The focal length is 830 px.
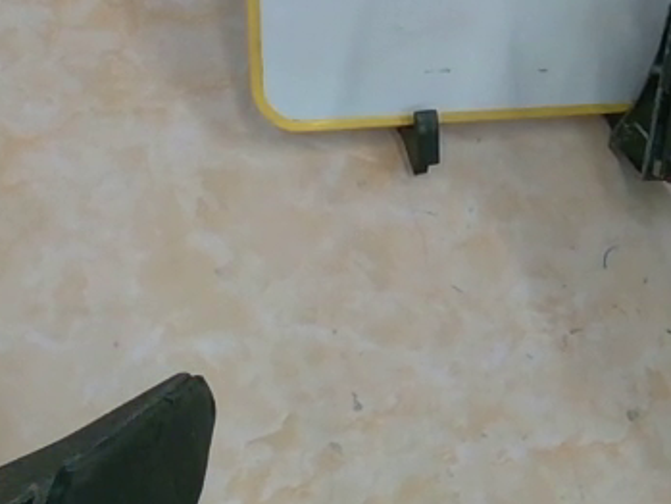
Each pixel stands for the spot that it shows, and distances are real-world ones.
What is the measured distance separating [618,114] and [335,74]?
0.201 m

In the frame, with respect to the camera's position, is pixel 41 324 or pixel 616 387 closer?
pixel 41 324

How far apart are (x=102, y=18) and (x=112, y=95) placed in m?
0.058

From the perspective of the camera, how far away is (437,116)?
0.482m

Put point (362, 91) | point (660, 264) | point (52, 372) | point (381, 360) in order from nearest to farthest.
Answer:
point (52, 372)
point (381, 360)
point (362, 91)
point (660, 264)

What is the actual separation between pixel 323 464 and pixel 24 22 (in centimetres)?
30.5

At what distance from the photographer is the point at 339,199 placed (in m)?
0.478

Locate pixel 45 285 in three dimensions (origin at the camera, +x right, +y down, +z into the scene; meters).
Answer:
(-0.138, 0.017, 0.422)

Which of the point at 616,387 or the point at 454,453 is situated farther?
the point at 616,387

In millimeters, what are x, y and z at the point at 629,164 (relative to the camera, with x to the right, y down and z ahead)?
(196, -58, 536)

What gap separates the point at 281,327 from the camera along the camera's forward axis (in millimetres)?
431

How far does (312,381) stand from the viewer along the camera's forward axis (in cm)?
41.8

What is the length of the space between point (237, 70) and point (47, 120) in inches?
4.39

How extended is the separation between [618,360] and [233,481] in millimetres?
223

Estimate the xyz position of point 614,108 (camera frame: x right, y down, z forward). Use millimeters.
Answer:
(179, -92, 517)

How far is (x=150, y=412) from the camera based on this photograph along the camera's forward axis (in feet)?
0.411

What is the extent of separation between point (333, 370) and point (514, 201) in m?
0.163

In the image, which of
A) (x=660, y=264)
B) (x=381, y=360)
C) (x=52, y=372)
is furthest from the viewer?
(x=660, y=264)

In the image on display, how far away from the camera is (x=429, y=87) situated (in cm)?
47.5

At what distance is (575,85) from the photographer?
0.502m

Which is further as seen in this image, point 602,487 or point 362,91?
point 362,91

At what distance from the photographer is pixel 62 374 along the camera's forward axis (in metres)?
0.400

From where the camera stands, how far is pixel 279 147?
0.490 m
